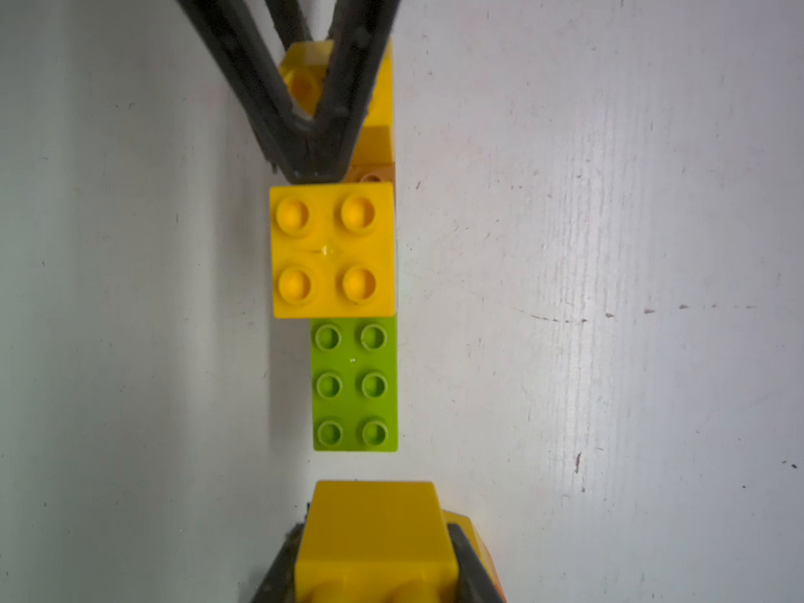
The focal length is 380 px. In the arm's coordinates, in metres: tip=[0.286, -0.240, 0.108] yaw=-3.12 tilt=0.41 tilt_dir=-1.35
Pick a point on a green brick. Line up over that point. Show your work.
Green brick: at (355, 383)
Spot straight below the gripper: (378, 543)
Gap right in the picture ≈ -0.008 m
Gap up in the picture ≈ 0.035 m
Picture right, in the arm's axes = (cos(yaw), sin(yaw)) = (cos(-3.12), sin(-3.12)) = (-1.000, -0.022)
Picture up, in the arm's axes = (-sin(yaw), cos(yaw)) = (0.022, -1.000)
Move = gap right * picture right + gap up * picture up = -0.008 * (-1.000, -0.022) + 0.035 * (0.022, -1.000) = (0.009, -0.035) m
Target = tip + move = (0.286, -0.240) + (0.009, -0.035) = (0.295, -0.275) m
Length of the move = sqrt(0.009^2 + (-0.035)^2) = 0.036 m
Lined up before moving (within 0.02 m)? 0.036 >= 0.02, so no
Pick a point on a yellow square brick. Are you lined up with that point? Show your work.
Yellow square brick: at (374, 581)
Spot straight below the gripper: (378, 543)
Gap right in the picture ≈ 0.001 m
Gap up in the picture ≈ 0.007 m, after correcting for the viewing angle (in raw pixels, the point is below the landing spot)
Picture right, in the arm's axes = (cos(yaw), sin(yaw)) = (cos(-3.12), sin(-3.12)) = (-1.000, -0.022)
Picture up, in the arm's axes = (-sin(yaw), cos(yaw)) = (0.022, -1.000)
Move = gap right * picture right + gap up * picture up = 0.001 * (-1.000, -0.022) + 0.007 * (0.022, -1.000) = (-0.001, -0.007) m
Target = tip + move = (0.286, -0.240) + (-0.001, -0.007) = (0.285, -0.247) m
Length of the move = sqrt((-0.001)^2 + (-0.007)^2) = 0.007 m
Lined up (within 0.02 m)? 0.007 < 0.02, so yes
